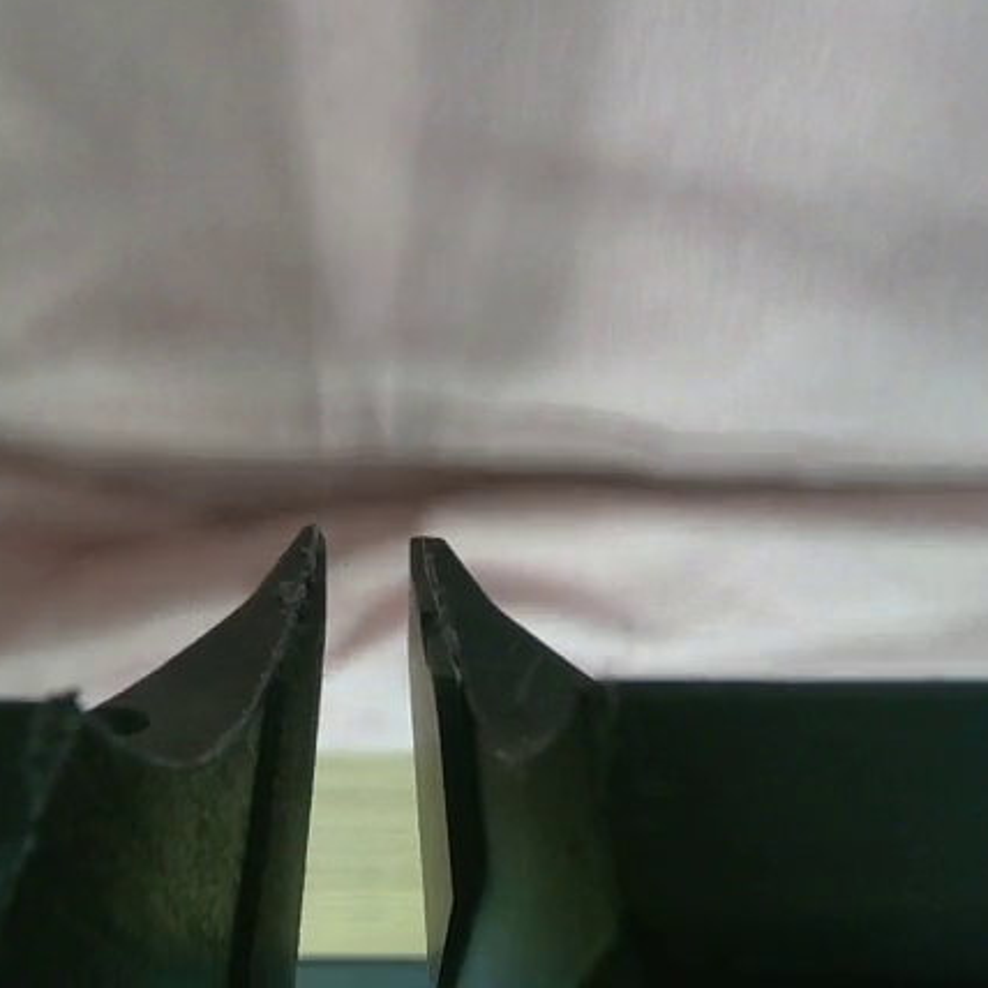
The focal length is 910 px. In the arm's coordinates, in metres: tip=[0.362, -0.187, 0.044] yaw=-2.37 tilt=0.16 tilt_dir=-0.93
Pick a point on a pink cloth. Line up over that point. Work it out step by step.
Pink cloth: at (612, 220)
Where the gripper would land: (370, 464)
Gap right in the image ≈ 0.039 m
Gap up in the image ≈ 0.043 m
Image right, in the arm's axes = (cos(yaw), sin(yaw)) = (cos(-2.37), sin(-2.37)) = (-0.717, -0.697)
Image up, in the arm's axes = (-sin(yaw), cos(yaw)) = (0.697, -0.717)
Move = gap right × image right + gap up × image up = 0.039 × (-0.717, -0.697) + 0.043 × (0.697, -0.717) = (0.002, -0.058) m
New position = tip + move = (0.362, -0.187) + (0.002, -0.058) = (0.364, -0.245) m
Distance to move = √(0.002² + (-0.058)²) = 0.058 m
Lined up already (within 0.02 m)? 0.058 ≥ 0.02, so no
